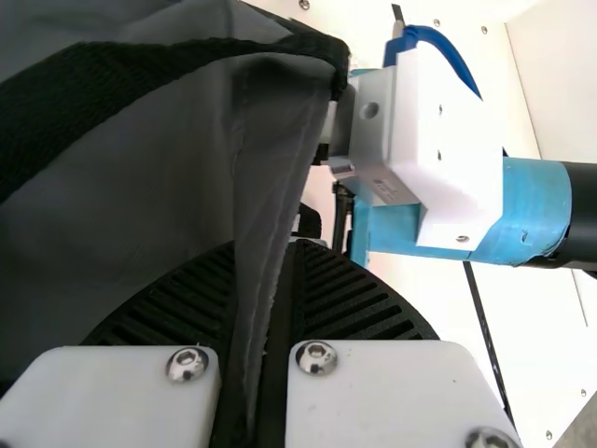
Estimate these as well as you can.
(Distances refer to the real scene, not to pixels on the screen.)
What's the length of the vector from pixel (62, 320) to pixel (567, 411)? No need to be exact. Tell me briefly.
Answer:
Approximately 29 inches.
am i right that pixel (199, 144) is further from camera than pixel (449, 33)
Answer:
No.
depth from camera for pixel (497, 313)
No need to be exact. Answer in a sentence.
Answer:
That's 21 inches.
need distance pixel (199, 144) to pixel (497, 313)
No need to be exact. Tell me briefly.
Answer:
Somewhere around 19 inches.
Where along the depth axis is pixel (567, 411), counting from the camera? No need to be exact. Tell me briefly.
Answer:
Close to 23 inches.
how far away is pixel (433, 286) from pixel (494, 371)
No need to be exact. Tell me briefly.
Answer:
About 7 inches.
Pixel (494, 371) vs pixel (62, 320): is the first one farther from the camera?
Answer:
Yes.
